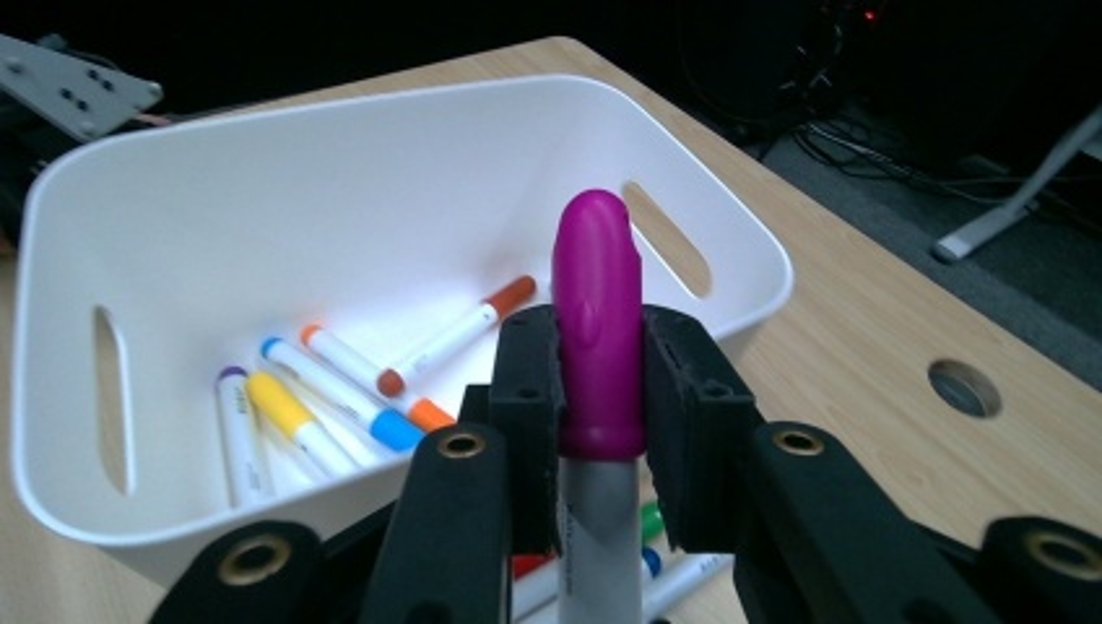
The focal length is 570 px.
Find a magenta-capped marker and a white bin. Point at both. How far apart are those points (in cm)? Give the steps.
Magenta-capped marker: pixel (593, 263), depth ≈ 9.7 cm
White bin: pixel (349, 214), depth ≈ 29.9 cm
Gap across the image ≈ 12.2 cm
Depth gap = 29.9 - 9.7 = 20.2 cm
Straight-line distance = √(gap across the image² + depth gap²) = √(12.2² + 20.2²) = 23.6 cm
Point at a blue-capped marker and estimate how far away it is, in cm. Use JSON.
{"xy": [388, 425], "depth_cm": 28.9}
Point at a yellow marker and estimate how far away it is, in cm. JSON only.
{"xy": [274, 399], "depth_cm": 29.6}
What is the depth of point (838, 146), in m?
1.840
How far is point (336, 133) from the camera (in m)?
0.265
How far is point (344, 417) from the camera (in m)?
0.312
